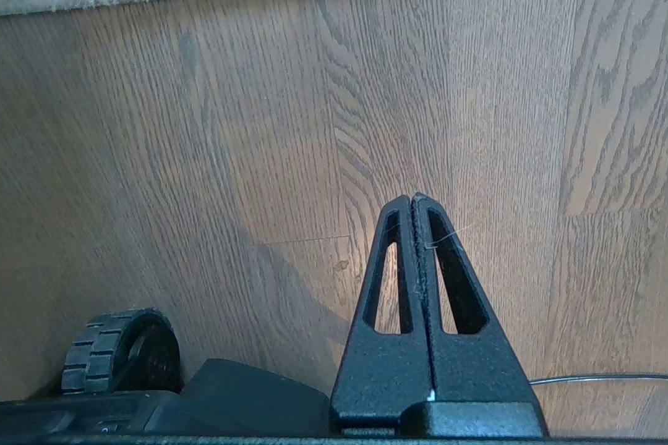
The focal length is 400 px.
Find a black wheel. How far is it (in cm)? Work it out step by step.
Location: (123, 354)
Opposite edges: (68, 352), (178, 349)
Apparent size = √((178 - 68)² + (352 - 349)²) = 110 px
True size ≈ 12.4 cm
Distance = focal length × true size / apparent size = 400 × 12.4 / 110 = 45.1 cm
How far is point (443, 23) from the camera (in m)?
0.386
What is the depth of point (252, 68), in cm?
40.5
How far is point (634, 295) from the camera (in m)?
0.514
